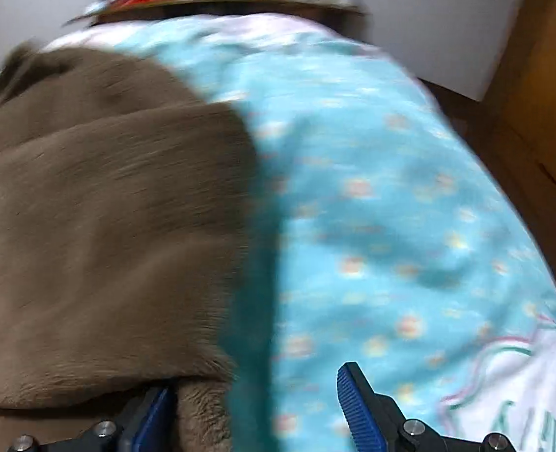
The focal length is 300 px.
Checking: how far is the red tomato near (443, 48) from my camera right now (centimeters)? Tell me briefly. I can't spot any red tomato.
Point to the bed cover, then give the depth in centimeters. (393, 238), 15.7 centimetres
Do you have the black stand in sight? no
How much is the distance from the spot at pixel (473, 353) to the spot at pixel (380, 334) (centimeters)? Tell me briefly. Roughly 5.7 centimetres in a straight line.
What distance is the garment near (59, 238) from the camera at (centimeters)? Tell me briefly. Around 10.7 centimetres.
